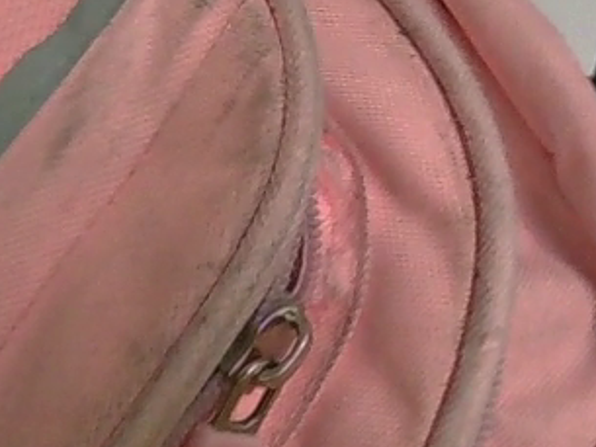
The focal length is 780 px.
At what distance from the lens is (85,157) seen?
0.12 meters

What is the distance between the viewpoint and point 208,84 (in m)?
0.11

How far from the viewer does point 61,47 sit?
0.402ft

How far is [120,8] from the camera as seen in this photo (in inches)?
4.58

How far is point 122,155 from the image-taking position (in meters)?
0.11

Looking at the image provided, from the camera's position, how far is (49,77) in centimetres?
12.2

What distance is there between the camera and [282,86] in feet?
0.34
